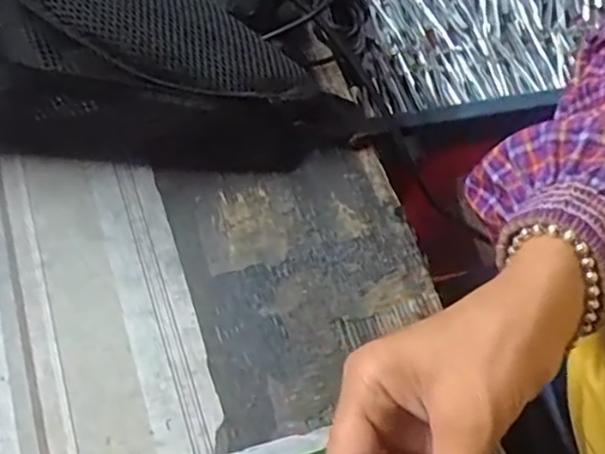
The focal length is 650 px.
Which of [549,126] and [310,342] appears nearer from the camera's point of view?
[549,126]

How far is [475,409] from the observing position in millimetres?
235

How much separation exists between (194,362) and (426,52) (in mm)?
395

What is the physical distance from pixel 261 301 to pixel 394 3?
39.8 cm

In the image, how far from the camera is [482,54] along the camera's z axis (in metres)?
0.614

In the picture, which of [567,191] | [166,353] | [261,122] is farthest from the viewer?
[261,122]

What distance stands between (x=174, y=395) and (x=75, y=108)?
0.158 metres

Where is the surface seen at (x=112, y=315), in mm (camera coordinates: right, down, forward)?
(-101, 47, 346)

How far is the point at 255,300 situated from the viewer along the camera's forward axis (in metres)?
0.349

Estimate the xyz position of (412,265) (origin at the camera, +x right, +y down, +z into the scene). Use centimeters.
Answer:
(6.0, 2.1, 35.7)

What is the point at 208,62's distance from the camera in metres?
0.355

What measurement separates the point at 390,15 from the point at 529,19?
0.138 metres

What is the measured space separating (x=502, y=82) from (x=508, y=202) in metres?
0.305

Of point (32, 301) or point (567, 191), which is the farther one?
point (32, 301)

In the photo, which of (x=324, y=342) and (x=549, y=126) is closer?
(x=549, y=126)

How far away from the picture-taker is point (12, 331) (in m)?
0.340

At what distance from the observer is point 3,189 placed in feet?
1.250

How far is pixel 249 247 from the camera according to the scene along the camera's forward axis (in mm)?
362

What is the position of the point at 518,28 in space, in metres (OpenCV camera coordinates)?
(0.211, -0.194, 0.630)

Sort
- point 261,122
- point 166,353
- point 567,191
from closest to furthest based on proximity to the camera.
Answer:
point 567,191 < point 166,353 < point 261,122

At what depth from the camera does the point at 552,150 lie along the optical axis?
30.2 centimetres

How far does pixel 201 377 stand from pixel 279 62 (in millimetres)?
180

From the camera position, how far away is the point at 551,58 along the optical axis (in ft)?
1.990
